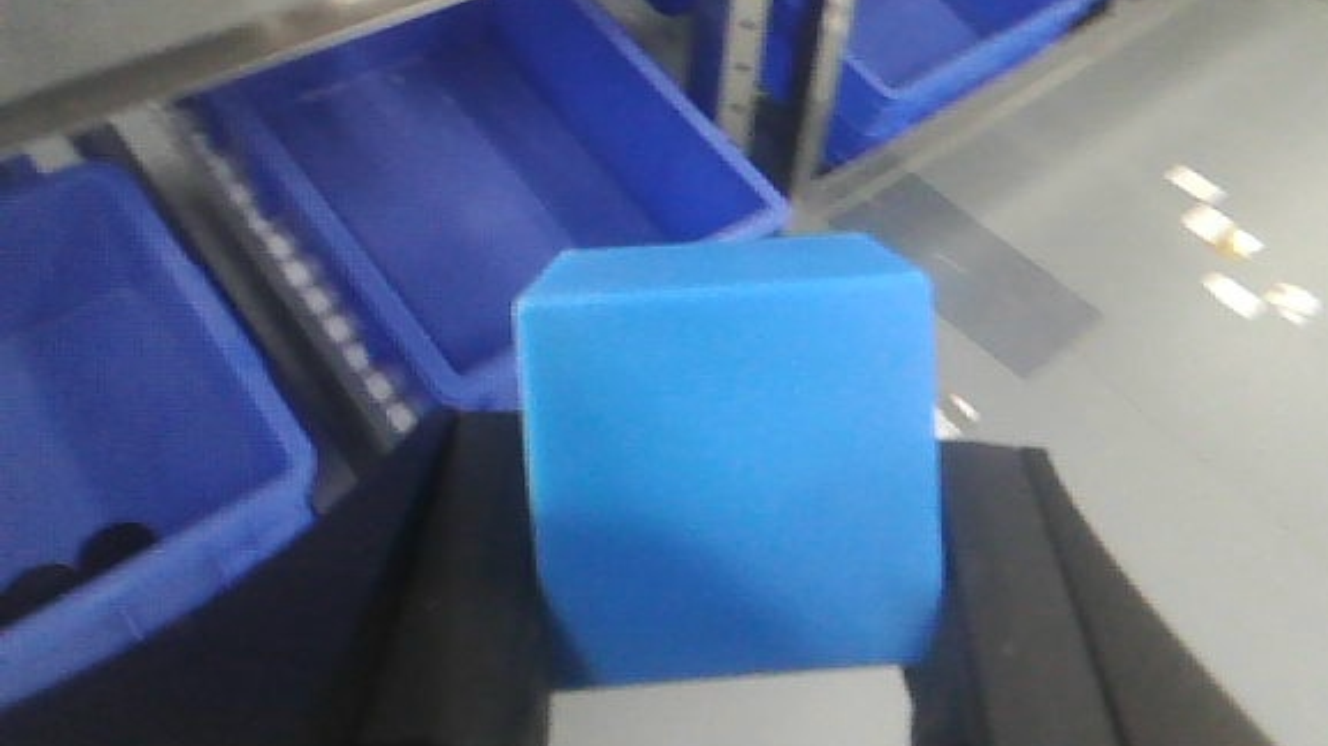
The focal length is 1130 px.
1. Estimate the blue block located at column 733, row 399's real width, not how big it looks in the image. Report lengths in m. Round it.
0.04 m
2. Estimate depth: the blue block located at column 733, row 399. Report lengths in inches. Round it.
4 in
